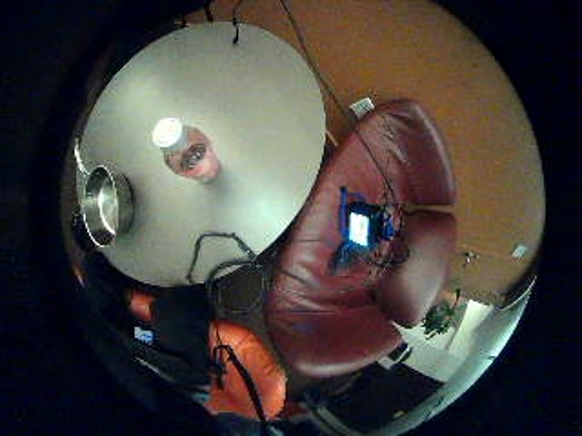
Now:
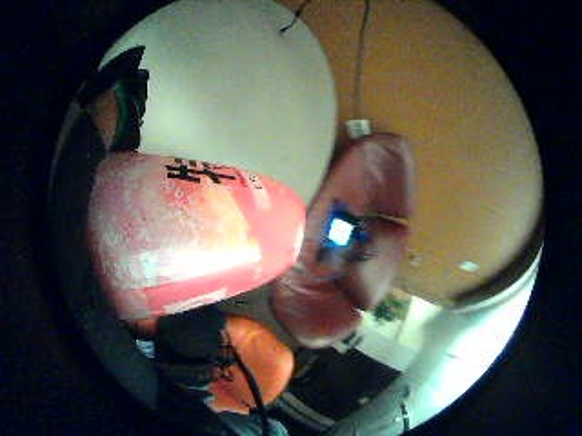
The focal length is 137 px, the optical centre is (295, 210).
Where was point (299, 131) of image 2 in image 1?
[274, 119]
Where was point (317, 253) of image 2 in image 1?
[330, 257]
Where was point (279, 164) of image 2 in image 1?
[254, 155]
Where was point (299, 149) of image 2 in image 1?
[277, 136]
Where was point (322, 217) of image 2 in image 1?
[329, 211]
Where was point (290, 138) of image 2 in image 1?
[263, 128]
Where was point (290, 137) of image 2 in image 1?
[263, 126]
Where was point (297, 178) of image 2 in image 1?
[281, 168]
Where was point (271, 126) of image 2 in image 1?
[240, 121]
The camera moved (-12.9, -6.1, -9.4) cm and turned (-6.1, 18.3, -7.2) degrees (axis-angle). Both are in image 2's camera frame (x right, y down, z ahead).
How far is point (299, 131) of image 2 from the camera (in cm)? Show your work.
Match in image 1: (274, 119)
Lens distortion: too large to triangulate
Depth: about 36.2 cm
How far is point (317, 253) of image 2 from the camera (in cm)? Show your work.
Match in image 1: (330, 257)
Lens distortion: small
Corrected for the turn = (330, 257) rotated by (6.1, -18.3, 7.2) degrees = (280, 241)
Disparity in x = 280 - 317 = -37 px
Pixels from centre = 280 - 295 = -15 px
Depth = (focal length * move right - pixels from centre * move ahead) / disparity = (137 * (-12.9) - (-15) * (-9.4)) / (-37) = (-1767.3 - 141) / (-37) = -1908.3 / (-37) = 51.6 cm
